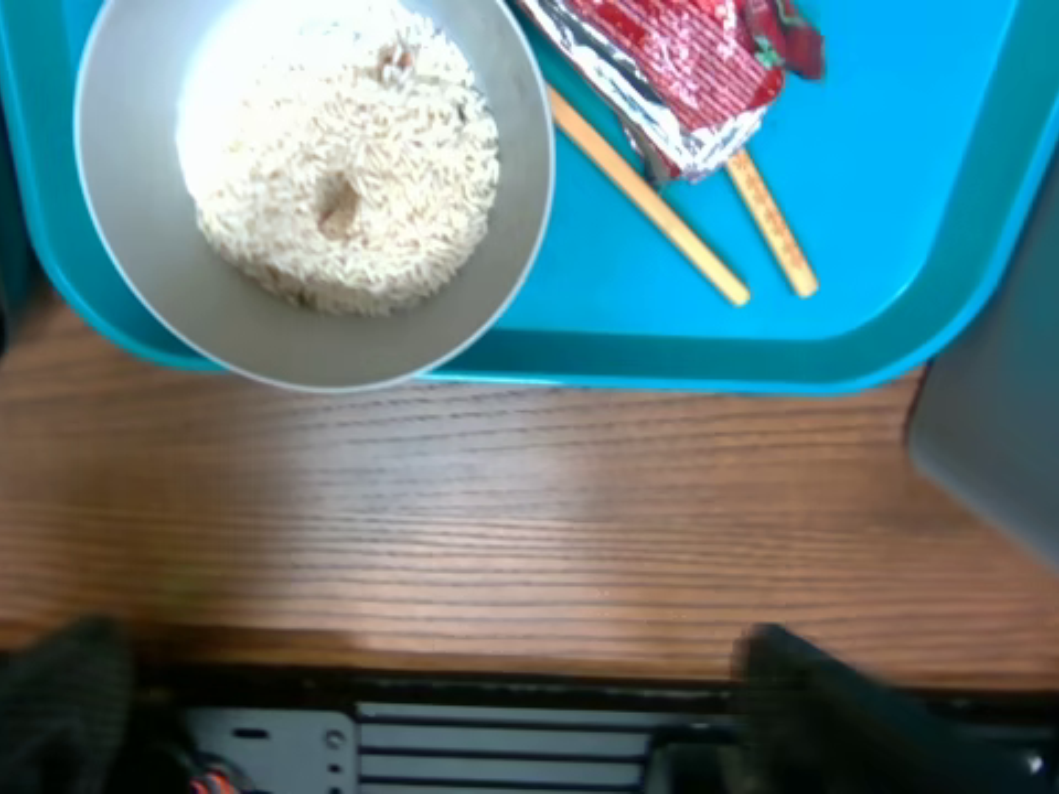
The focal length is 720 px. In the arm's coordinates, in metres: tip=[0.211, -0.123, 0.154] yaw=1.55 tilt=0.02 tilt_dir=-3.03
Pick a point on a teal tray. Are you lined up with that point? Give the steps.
Teal tray: at (901, 151)
Going straight down, the gripper lands at: (434, 343)
Error right in the image ≈ 0.143 m
Error up in the image ≈ 0.049 m
Image right, in the arm's axes = (cos(yaw), sin(yaw)) = (cos(1.55), sin(1.55)) = (0.021, 1.000)
Image up, in the arm's axes = (-sin(yaw), cos(yaw)) = (-1.000, 0.021)
Move = error right · image right + error up · image up = 0.143 · (0.021, 1.000) + 0.049 · (-1.000, 0.021) = (-0.046, 0.144) m
Goal = tip + move = (0.211, -0.123) + (-0.046, 0.144) = (0.165, 0.021) m
Length of the move = √((-0.046)² + 0.144²) = 0.151 m
Lined up (within 0.02 m)? 0.151 ≥ 0.02, so no
